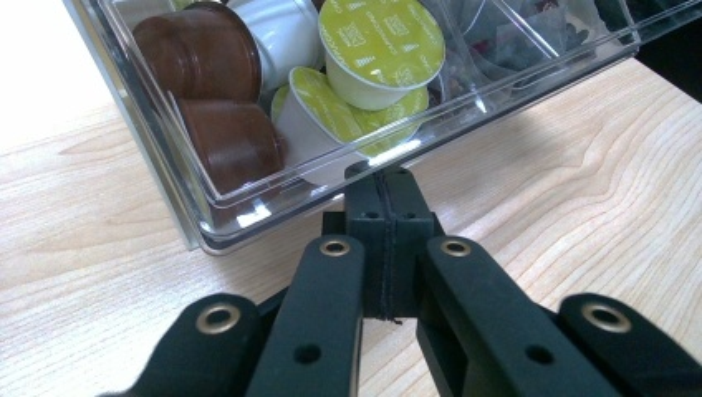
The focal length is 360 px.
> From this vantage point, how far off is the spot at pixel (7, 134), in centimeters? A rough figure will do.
20 centimeters.
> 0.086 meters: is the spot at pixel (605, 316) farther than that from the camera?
No.
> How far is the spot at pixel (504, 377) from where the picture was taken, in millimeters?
48 millimeters.
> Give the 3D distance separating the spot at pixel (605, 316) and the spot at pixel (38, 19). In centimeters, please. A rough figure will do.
36 centimeters.
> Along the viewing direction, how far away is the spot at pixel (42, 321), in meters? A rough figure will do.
0.15 meters.
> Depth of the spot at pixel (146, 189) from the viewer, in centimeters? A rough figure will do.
20 centimeters.
